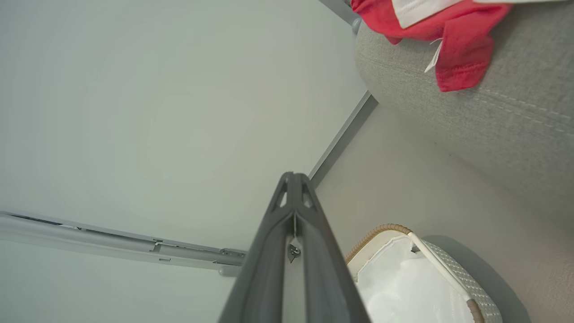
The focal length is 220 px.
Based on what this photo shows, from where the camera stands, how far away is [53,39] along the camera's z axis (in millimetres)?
453

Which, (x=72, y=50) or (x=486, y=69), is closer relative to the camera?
(x=486, y=69)

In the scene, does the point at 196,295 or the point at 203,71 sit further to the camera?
the point at 196,295

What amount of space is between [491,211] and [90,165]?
1.022 meters

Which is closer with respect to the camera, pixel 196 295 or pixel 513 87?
pixel 513 87

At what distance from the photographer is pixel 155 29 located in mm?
499

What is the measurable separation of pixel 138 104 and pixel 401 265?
0.750 m

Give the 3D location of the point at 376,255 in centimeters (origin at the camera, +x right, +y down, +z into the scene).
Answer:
(17.8, 15.8, 44.1)

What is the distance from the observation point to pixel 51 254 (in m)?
0.614

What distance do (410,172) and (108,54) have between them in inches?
32.08

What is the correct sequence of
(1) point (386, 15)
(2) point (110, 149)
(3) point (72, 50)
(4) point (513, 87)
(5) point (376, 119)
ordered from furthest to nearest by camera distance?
(5) point (376, 119), (2) point (110, 149), (3) point (72, 50), (1) point (386, 15), (4) point (513, 87)

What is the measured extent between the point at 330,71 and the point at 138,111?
0.550m

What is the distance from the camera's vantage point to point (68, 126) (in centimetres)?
56.3

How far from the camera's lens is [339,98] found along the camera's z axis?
66.7cm

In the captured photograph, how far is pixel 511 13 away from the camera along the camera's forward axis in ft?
0.461

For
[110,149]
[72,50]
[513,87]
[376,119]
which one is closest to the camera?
[513,87]

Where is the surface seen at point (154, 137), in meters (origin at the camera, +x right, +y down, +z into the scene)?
(-0.399, -0.121, 0.645)

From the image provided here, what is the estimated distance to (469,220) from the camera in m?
0.427

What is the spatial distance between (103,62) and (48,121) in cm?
22.9

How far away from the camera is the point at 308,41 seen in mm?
569

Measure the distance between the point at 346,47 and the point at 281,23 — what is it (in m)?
0.185

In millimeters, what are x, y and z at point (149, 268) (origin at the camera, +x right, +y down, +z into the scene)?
(-488, 319, 750)

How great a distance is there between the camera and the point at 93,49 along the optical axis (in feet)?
1.605
